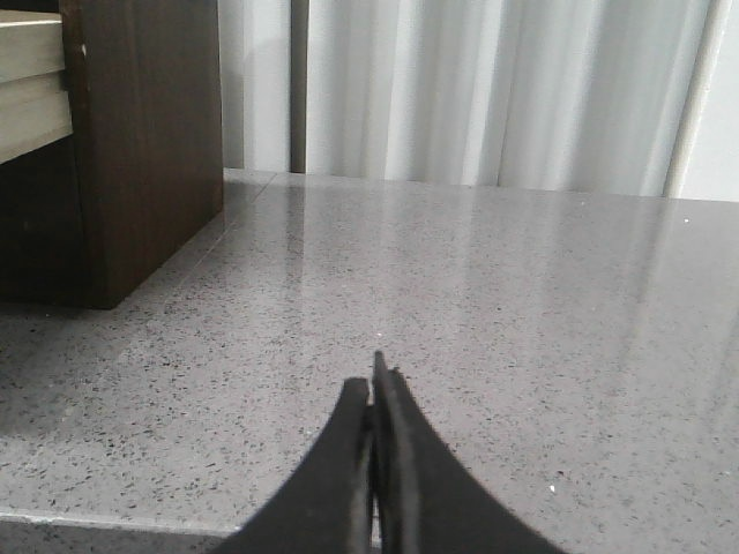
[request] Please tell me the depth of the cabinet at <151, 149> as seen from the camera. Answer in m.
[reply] 0.412 meters
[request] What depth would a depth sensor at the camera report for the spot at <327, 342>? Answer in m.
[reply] 0.357 meters
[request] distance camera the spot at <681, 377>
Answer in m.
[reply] 0.346 meters
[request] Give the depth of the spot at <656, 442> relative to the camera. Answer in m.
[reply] 0.285 meters
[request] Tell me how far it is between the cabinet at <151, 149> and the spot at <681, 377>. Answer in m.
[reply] 0.382 meters
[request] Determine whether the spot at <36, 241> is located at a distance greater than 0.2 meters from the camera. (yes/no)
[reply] yes
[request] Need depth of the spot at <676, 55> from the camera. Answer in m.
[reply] 0.737 meters
